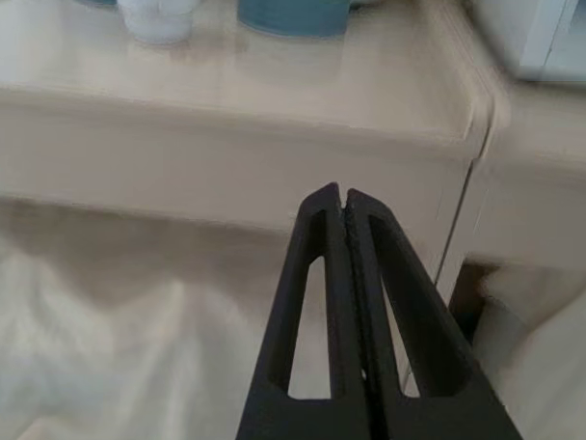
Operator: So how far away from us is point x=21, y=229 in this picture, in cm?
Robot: around 76.6 centimeters
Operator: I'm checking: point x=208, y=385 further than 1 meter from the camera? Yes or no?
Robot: no
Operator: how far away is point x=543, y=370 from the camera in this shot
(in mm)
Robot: around 714 millimeters
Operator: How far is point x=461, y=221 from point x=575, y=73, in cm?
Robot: around 18.3 centimeters
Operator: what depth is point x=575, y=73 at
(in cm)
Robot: around 56.6 centimeters
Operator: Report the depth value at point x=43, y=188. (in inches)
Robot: around 20.2 inches
